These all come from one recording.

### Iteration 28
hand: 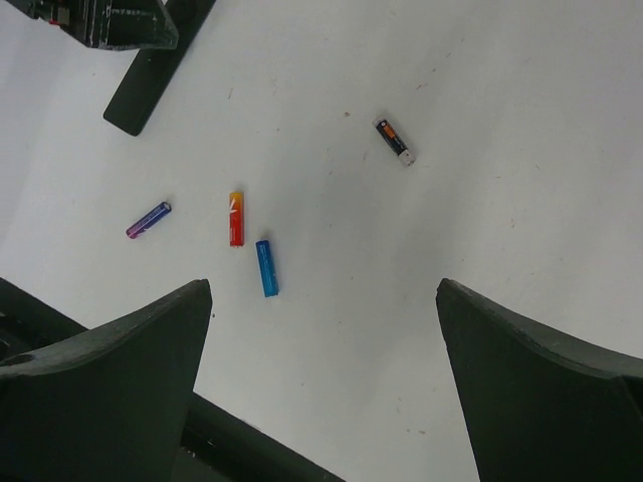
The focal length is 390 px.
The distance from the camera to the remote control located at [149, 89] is 34.1 centimeters.
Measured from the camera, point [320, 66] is 31.3 centimeters away.
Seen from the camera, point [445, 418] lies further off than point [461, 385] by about 13.9 centimeters.

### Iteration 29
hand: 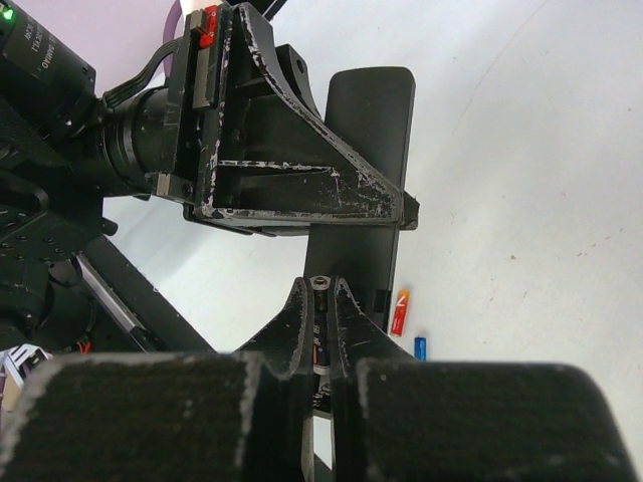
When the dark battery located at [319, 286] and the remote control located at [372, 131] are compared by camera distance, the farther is the remote control.
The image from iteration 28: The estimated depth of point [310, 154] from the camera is 30.7 centimeters.
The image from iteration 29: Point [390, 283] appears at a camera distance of 18.1 centimeters.
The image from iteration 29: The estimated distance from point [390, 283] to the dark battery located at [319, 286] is 5.7 centimeters.
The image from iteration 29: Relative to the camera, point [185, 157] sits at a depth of 18.0 centimeters.
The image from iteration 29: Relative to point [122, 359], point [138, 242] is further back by 44.6 centimeters.
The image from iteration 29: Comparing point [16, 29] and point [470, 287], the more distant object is point [470, 287].
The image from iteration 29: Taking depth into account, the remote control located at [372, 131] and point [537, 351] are 26.0 centimeters apart.
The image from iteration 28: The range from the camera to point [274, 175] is 31.4 centimeters.
